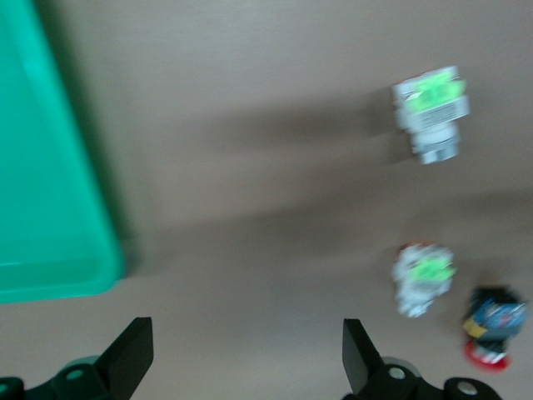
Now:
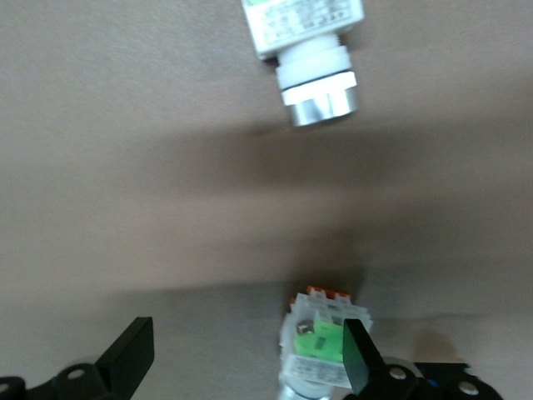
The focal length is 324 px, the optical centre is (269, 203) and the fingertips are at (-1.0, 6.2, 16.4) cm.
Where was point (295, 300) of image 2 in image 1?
[405, 252]
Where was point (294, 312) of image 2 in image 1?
[405, 258]
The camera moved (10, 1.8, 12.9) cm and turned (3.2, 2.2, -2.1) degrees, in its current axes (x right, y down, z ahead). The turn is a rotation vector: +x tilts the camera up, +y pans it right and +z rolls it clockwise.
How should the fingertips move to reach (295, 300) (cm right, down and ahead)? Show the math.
Same point in image 1: (405, 252)
Lens distortion: small
Corrected for the turn = (405, 252) rotated by (-3.2, -2.2, 2.1) degrees = (390, 275)
Shift in x = 390 - 295 = 95 px
Pixels from centre = 390 - 269 = 121 px
Depth = (focal length × move right - pixels from centre × move ahead) / shift = (324 × 10 - 121 × 12.9) / 95 = (3240 - 1560.9) / 95 = 1679.1 / 95 = 17.7 cm
Right of the camera = (x - centre x) × depth / focal length = (295 - 269) × 17.7 / 324 = 1.4 cm
Down from the camera = (y - centre y) × depth / focal length = (300 - 203) × 17.7 / 324 = 5.3 cm
Offset = (right, down, depth) - fingertips = (1.4, 5.3, 17.7) - (-1.0, 6.2, 16.4) = (2.4, -0.9, 1.3) cm
Between the fingers? maybe
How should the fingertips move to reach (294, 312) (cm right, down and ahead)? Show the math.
Same point in image 1: (405, 258)
Lens distortion: small
Corrected for the turn = (405, 258) rotated by (-3.2, -2.2, 2.1) degrees = (390, 281)
Shift in x = 390 - 294 = 96 px
Pixels from centre = 390 - 269 = 121 px
Depth = (focal length × move right - pixels from centre × move ahead) / shift = (324 × 10 - 121 × 12.9) / 96 = (3240 - 1560.9) / 96 = 1679.1 / 96 = 17.5 cm
Right of the camera = (x - centre x) × depth / focal length = (294 - 269) × 17.5 / 324 = 1.4 cm
Down from the camera = (y - centre y) × depth / focal length = (312 - 203) × 17.5 / 324 = 5.9 cm
Offset = (right, down, depth) - fingertips = (1.4, 5.9, 17.5) - (-1.0, 6.2, 16.4) = (2.4, -0.3, 1.1) cm
Between the fingers? maybe
